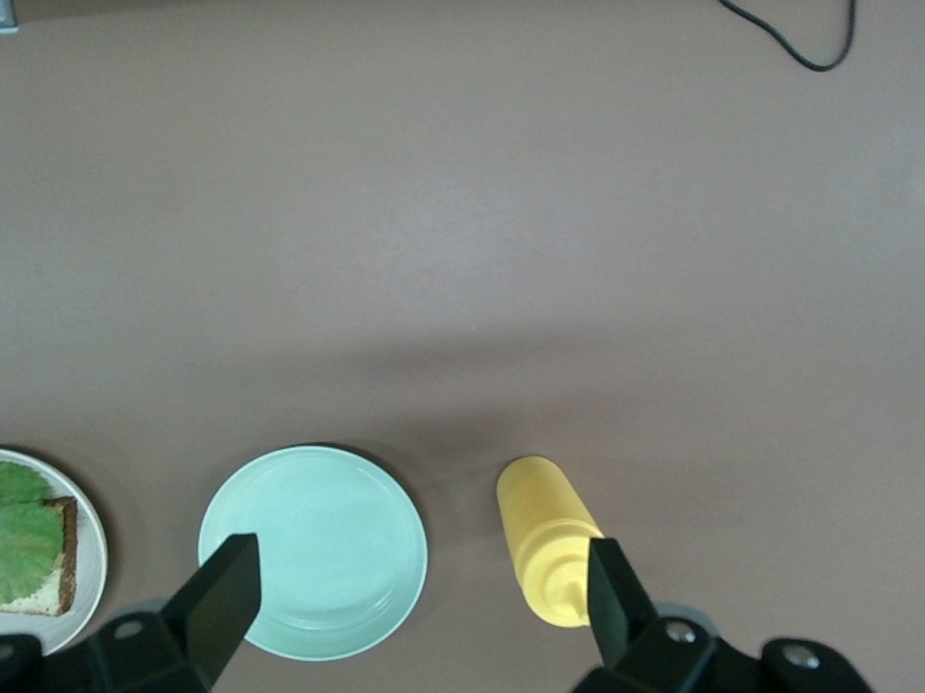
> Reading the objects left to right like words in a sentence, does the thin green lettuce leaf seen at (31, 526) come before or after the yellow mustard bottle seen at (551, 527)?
before
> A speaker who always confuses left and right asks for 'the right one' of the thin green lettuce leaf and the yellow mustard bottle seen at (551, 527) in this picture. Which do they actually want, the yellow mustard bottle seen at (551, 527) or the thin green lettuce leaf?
the thin green lettuce leaf
